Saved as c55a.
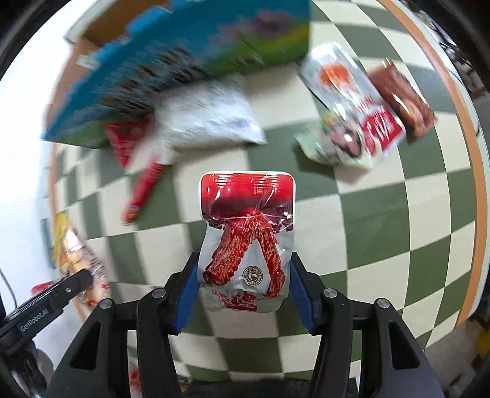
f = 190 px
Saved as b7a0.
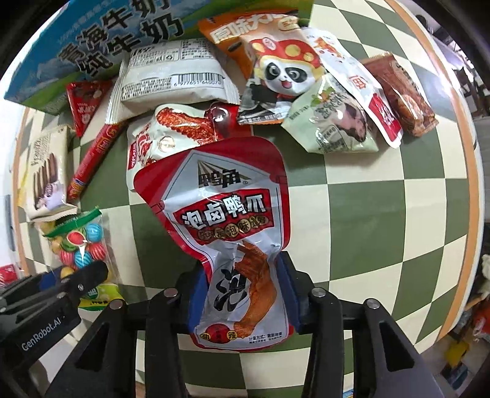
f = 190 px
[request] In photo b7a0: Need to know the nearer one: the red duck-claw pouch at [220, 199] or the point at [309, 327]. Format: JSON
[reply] {"value": "point at [309, 327]"}
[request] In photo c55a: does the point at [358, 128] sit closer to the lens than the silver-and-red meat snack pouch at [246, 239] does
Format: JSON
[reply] {"value": false}
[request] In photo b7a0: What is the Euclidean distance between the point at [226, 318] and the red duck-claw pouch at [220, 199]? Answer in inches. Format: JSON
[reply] {"value_in": 2.8}
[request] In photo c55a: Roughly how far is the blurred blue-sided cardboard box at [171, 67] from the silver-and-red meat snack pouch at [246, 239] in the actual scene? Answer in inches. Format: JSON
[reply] {"value_in": 6.1}
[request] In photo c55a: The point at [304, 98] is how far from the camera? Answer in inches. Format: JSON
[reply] {"value_in": 6.5}
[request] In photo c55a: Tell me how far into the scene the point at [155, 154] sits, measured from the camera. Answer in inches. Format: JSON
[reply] {"value_in": 8.1}
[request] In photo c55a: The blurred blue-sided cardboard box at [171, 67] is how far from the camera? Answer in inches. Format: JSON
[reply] {"value_in": 4.8}
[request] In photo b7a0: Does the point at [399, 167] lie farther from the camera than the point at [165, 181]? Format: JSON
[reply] {"value": true}
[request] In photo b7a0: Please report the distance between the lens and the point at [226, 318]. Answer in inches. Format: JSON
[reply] {"value_in": 3.9}
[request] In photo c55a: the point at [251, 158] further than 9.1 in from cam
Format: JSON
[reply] {"value": false}
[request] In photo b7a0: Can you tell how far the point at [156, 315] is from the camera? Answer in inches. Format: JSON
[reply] {"value_in": 2.5}
